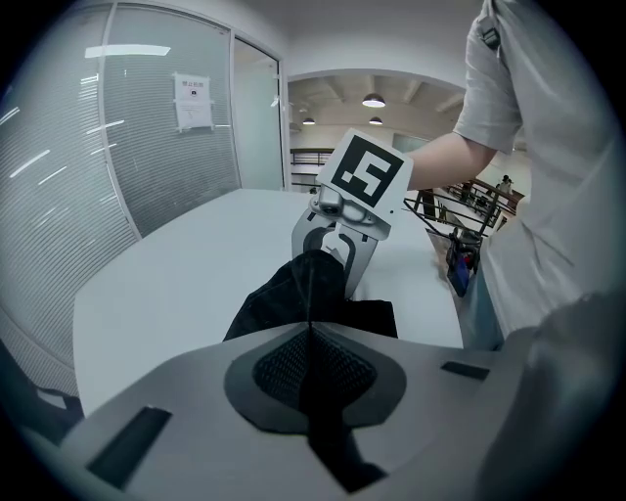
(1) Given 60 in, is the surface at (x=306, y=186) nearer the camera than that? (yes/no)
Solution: no
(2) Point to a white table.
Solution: (x=186, y=274)
